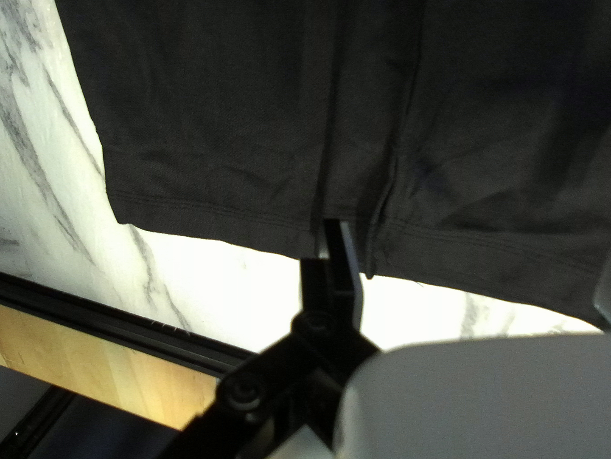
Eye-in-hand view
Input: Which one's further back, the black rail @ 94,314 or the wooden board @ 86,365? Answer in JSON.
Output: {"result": "wooden board"}
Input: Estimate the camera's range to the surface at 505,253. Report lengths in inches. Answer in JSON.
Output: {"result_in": 8.0}
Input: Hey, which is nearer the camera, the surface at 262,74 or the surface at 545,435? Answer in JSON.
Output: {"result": "surface at 545,435"}
